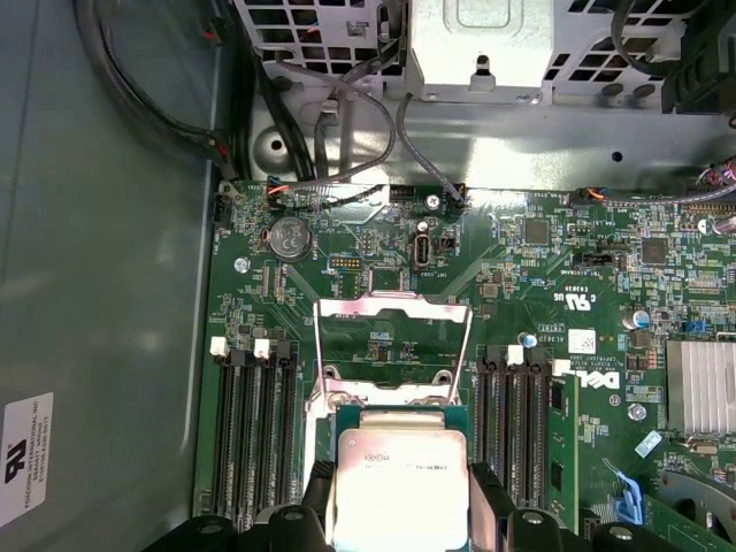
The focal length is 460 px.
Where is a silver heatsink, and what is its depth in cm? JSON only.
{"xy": [702, 385], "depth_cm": 20.5}
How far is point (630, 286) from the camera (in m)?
0.22
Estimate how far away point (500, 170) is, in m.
0.24
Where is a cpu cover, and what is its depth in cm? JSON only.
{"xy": [391, 306], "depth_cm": 17.5}
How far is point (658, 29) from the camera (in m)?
0.20
